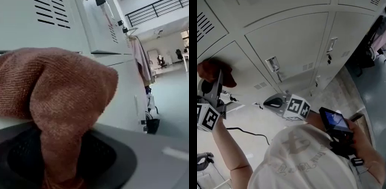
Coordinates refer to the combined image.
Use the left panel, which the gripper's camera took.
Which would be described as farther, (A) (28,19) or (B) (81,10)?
(B) (81,10)

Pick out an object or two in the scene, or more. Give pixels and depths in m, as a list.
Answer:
- cloth [53,88]: 0.063 m

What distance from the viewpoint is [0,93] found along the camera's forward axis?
0.061 metres

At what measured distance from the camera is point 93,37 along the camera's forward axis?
19.0 centimetres

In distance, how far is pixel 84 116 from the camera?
0.073m

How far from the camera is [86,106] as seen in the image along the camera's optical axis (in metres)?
0.070

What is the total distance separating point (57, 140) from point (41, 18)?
12.1 cm

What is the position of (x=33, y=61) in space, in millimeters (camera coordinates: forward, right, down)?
(57, -35, -18)

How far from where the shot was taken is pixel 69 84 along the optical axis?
64 mm

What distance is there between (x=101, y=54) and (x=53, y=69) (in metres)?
0.189

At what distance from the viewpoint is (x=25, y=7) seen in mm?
76

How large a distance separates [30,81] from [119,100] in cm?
25.7

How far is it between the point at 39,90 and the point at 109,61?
0.748 ft

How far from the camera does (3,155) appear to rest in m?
0.044

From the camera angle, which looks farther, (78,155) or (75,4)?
(75,4)

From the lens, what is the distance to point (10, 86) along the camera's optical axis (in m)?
0.060

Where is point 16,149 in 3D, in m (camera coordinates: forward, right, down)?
(0.055, -0.041, 0.035)

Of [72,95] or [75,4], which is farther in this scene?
[75,4]
